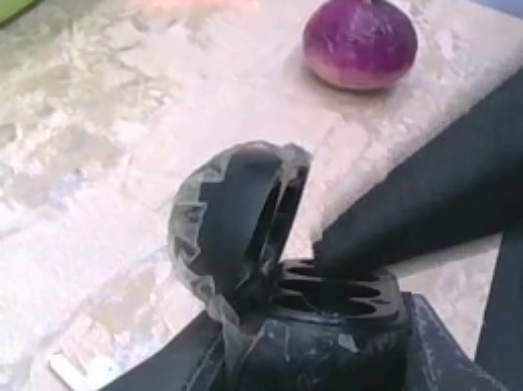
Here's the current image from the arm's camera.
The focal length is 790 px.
the purple onion at 357,43 grip opening (millimetres): 68
the purple onion at 357,43 distance from lens (millimetres): 500
